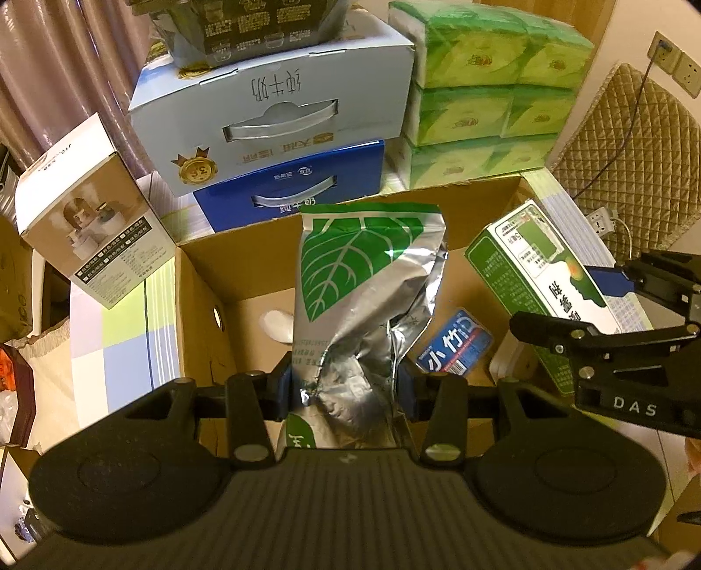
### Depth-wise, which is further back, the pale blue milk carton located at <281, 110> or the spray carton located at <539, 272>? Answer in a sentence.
For the pale blue milk carton located at <281, 110> versus the spray carton located at <539, 272>, the deeper object is the pale blue milk carton.

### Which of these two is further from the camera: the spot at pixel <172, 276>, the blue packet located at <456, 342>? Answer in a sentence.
As for the spot at pixel <172, 276> and the blue packet located at <456, 342>, the farther away is the spot at pixel <172, 276>.

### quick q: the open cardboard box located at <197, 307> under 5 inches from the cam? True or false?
False.

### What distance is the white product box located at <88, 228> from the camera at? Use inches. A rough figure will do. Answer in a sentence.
The white product box located at <88, 228> lies at roughly 10 inches from the camera.

